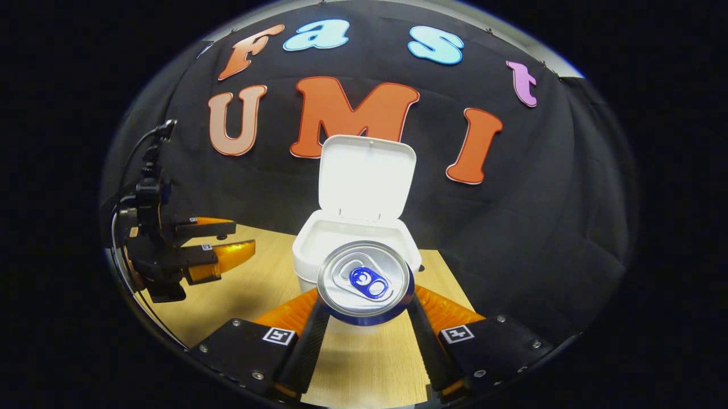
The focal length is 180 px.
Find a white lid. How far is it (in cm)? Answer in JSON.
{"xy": [367, 163], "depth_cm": 34.0}
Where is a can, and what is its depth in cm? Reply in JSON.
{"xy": [365, 284], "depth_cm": 10.8}
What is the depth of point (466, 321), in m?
0.074
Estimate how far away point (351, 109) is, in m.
0.418
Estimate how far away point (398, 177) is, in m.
0.354
